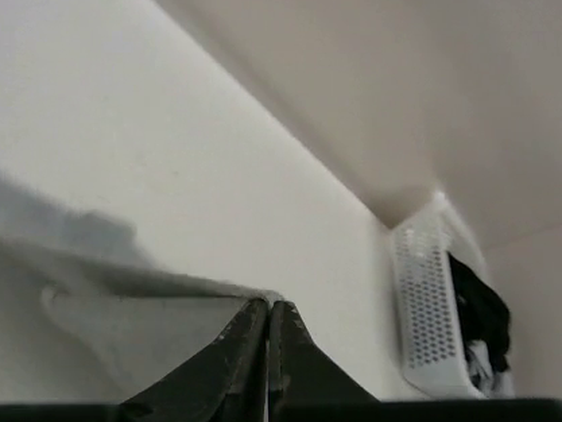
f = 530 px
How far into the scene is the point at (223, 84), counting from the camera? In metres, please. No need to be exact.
0.65 m
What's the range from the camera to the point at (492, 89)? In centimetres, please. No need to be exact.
72 cm
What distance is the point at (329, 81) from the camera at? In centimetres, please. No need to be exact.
72 cm
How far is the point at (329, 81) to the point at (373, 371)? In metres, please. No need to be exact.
0.40 m
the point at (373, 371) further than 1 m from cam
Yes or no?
No
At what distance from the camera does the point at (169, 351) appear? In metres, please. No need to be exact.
0.25 m
